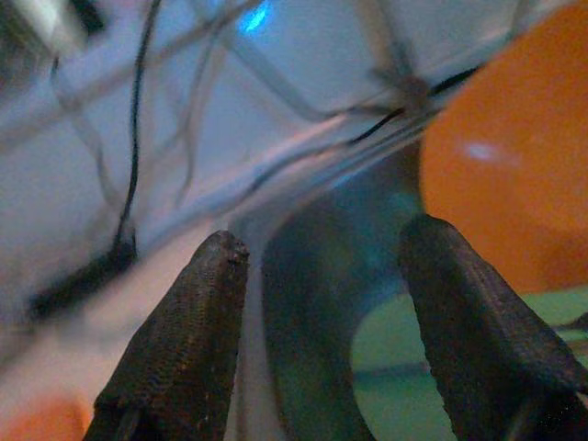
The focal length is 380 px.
Is the surface at (131,358) nearer to the camera than the surface at (83,96), or the other way round?
Options: the surface at (83,96) | the surface at (131,358)
-> the surface at (131,358)
What's the range from the camera to the surface at (242,157)?
Options: 146.9cm | 47.8cm | 27.2cm | 83.8cm
-> 47.8cm
How far off is the surface at (356,396) from whoever took this picture?
Options: 35.0cm | 76.0cm
-> 35.0cm
Is the surface at (493,152) in front of the surface at (201,36), as seen from the camera?
Options: Yes | No
-> Yes
Estimate depth: the surface at (186,64).
Options: 41.0cm | 20.6cm
-> 41.0cm
